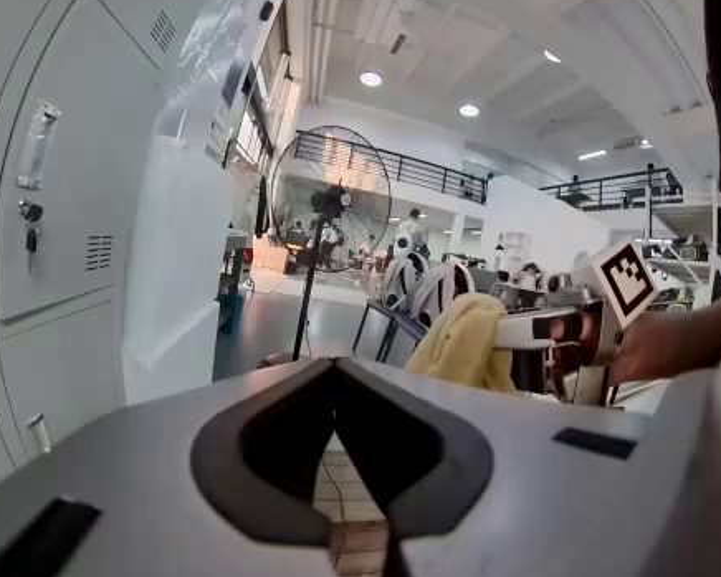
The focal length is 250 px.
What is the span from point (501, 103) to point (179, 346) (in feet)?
21.746

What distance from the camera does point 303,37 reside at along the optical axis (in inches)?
112.07

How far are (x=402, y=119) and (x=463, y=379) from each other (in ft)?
19.982

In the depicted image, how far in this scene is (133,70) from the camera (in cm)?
21.7

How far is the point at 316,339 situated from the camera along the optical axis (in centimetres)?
199.4

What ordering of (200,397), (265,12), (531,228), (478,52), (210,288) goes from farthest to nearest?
(531,228)
(478,52)
(265,12)
(210,288)
(200,397)

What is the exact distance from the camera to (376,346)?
2094 millimetres

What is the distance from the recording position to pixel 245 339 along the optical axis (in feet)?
5.445

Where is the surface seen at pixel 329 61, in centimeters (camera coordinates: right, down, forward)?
(-48.8, -449.7, 372.0)

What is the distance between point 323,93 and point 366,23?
2.123 meters

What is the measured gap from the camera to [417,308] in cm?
154.1

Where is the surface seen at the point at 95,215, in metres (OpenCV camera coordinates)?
(-0.438, -0.100, 0.268)

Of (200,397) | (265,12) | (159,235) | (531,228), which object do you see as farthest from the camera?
(531,228)

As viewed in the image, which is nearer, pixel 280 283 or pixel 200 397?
pixel 200 397

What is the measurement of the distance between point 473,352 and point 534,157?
7.279 meters

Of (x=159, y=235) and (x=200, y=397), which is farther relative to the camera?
(x=159, y=235)

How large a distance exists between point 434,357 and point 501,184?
20.946 ft

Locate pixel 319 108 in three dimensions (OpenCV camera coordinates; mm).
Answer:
(-816, -3964, 4565)

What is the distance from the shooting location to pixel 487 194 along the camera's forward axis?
540.3 cm

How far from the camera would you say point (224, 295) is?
1.603 m

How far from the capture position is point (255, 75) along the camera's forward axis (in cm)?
203.5

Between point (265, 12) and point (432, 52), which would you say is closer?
point (265, 12)

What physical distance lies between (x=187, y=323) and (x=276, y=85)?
15.161 feet
